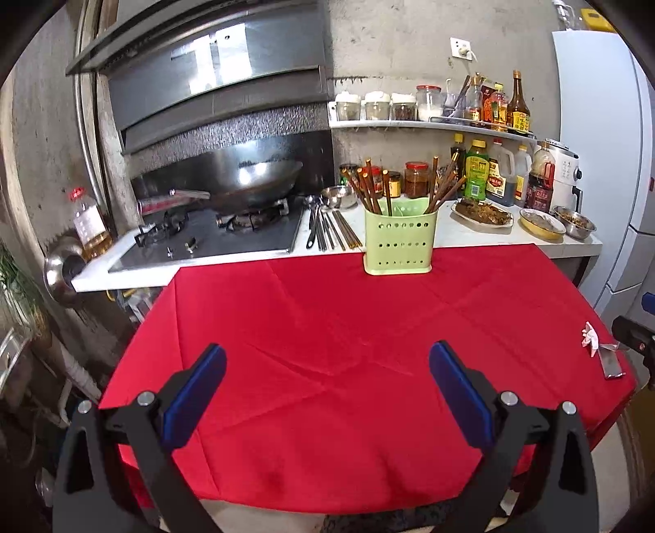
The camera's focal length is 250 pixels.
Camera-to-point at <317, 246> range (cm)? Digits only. 63.1
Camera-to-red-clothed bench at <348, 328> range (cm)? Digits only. 39.9
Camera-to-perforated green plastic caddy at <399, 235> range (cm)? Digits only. 45.2
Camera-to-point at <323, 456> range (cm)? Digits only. 23.6
